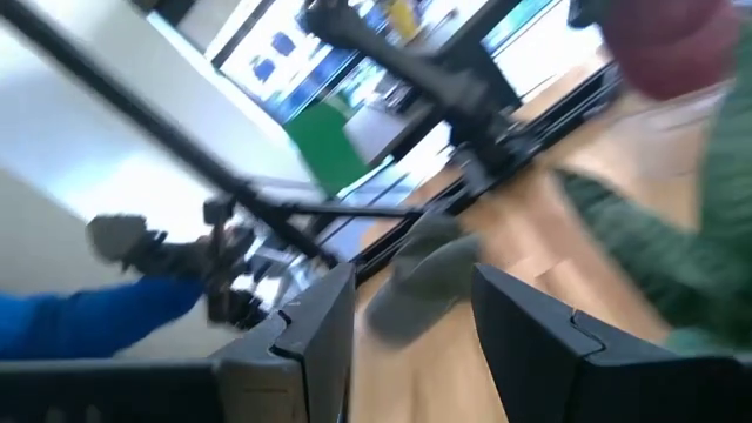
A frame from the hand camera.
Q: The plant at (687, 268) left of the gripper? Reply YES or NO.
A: NO
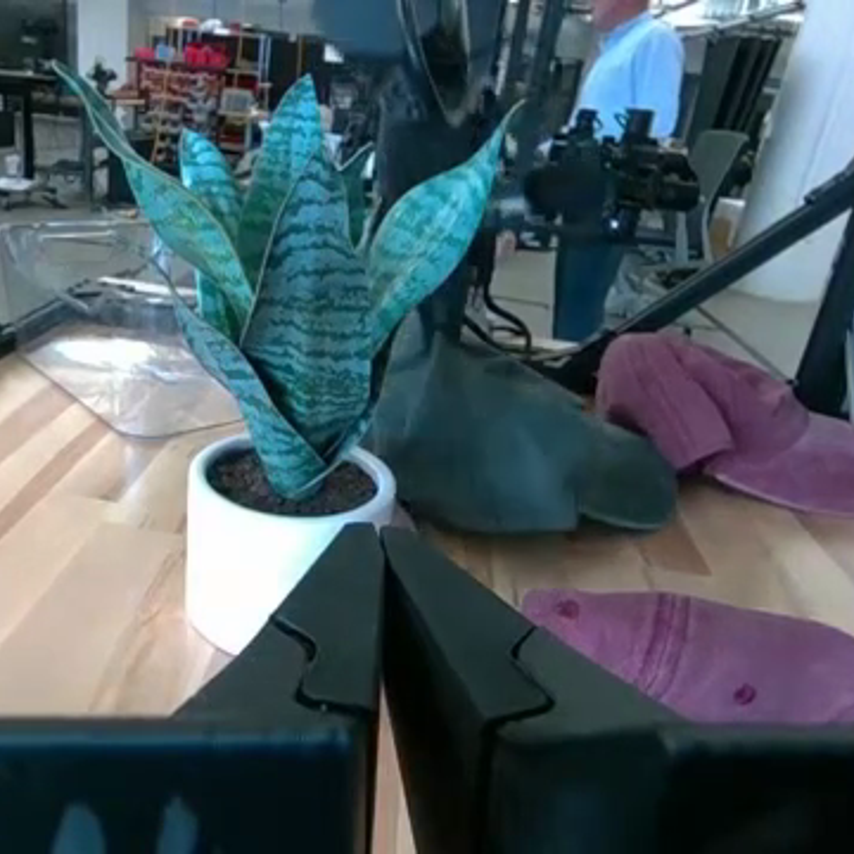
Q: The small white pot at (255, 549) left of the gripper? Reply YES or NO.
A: YES
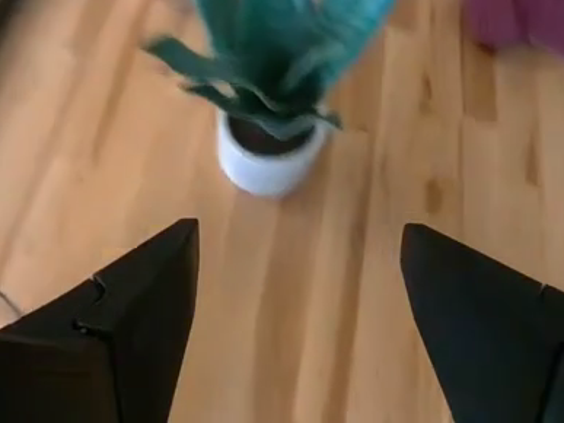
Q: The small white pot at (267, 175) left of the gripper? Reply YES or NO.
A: YES
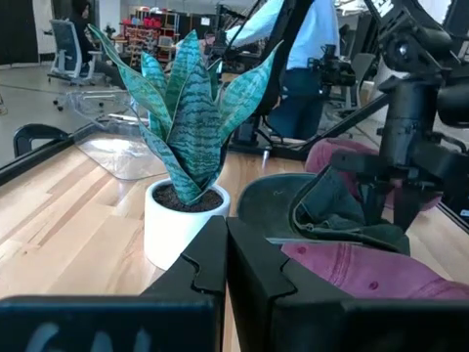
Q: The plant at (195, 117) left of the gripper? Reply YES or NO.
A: YES
